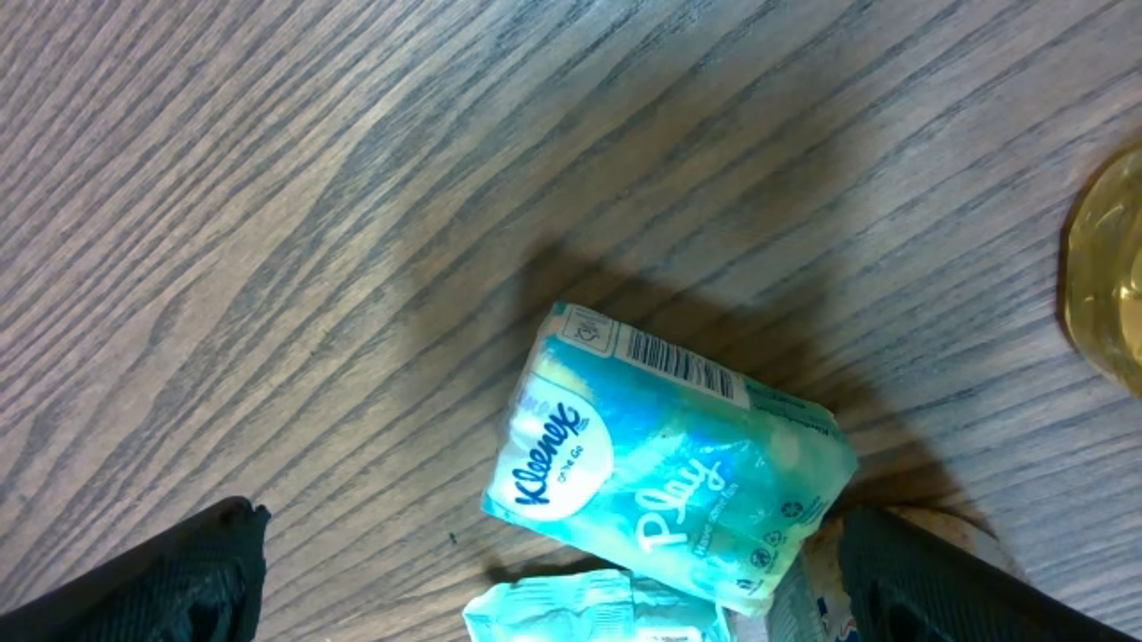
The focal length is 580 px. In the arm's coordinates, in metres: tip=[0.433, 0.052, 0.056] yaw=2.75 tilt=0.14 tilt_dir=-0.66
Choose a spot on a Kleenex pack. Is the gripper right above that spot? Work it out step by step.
Kleenex pack: pixel (661, 473)
Spot straight below the gripper: (586, 419)
Offset right in the picture ≈ 0.017 m
Offset up in the picture ≈ -0.012 m
Picture right, in the arm's axes = (cos(yaw), sin(yaw)) = (cos(2.75), sin(2.75)) = (-0.924, 0.382)
Picture up, in the arm's axes = (-sin(yaw), cos(yaw)) = (-0.382, -0.924)
Move = offset right · picture right + offset up · picture up = 0.017 · (-0.924, 0.382) + (-0.012) · (-0.382, -0.924) = (-0.011, 0.018) m
Target = tip + move = (0.433, 0.052) + (-0.011, 0.018) = (0.422, 0.070) m
Length of the move = √((-0.011)² + 0.018²) = 0.021 m
Lined up (within 0.02 m)? 0.021 ≥ 0.02, so no
